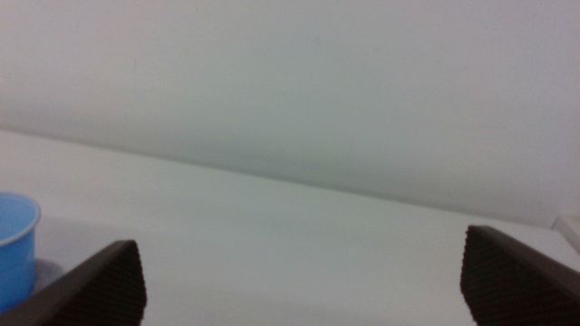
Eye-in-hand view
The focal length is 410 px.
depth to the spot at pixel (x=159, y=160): 57.7cm
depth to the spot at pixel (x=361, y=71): 58.9cm
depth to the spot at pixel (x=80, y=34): 57.4cm
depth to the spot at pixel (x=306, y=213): 53.2cm
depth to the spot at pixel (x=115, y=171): 52.8cm
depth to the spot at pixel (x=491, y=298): 10.4cm
